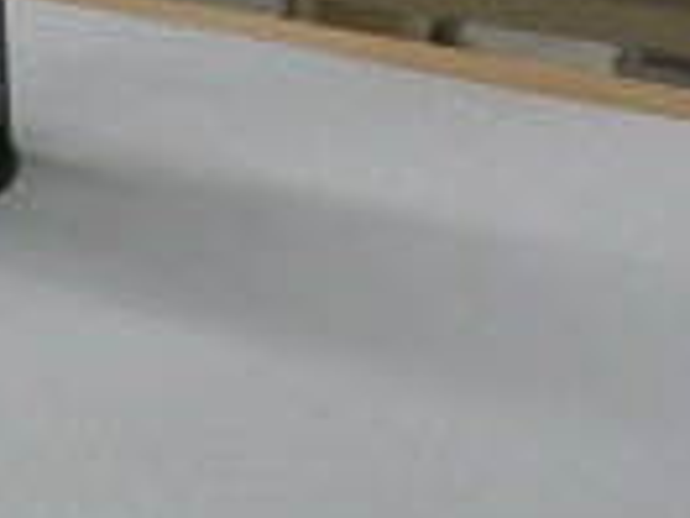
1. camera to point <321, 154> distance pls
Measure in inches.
I'd say 14.9 inches.
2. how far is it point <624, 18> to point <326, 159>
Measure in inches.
That's roughly 46.3 inches.
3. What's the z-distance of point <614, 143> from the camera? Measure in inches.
It's about 15.8 inches away.
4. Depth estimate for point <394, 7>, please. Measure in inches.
It's 61.8 inches away.
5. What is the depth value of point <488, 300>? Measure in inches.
About 12.0 inches from the camera.
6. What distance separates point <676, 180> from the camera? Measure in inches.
Close to 14.9 inches.
